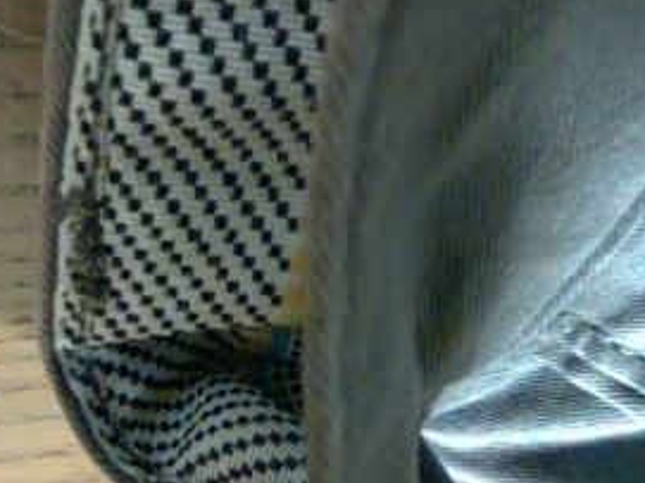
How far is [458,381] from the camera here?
0.285 ft

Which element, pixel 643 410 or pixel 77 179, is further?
pixel 643 410

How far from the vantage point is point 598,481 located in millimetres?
107

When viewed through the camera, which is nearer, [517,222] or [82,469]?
[517,222]

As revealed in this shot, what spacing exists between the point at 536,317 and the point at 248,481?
3.5 cm

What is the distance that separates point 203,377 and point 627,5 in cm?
5.5

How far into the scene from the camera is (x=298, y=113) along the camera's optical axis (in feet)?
0.213

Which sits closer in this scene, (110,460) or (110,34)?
(110,34)

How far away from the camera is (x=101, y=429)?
0.274 feet

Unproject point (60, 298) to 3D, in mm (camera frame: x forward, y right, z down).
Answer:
(73, -24, 5)

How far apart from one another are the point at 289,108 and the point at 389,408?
0.101 ft

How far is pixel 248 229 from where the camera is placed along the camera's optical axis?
72mm

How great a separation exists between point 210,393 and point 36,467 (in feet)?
0.095

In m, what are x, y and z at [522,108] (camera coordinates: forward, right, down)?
(0.067, 0.018, -0.012)

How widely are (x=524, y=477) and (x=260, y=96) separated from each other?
68mm

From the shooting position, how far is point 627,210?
76mm

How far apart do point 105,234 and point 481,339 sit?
0.133ft

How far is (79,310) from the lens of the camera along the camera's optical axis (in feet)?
0.245

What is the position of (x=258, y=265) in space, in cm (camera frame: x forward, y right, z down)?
(7.5, -0.6, 0.2)

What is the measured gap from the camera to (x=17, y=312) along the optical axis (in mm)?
77

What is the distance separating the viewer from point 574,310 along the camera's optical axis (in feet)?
0.277
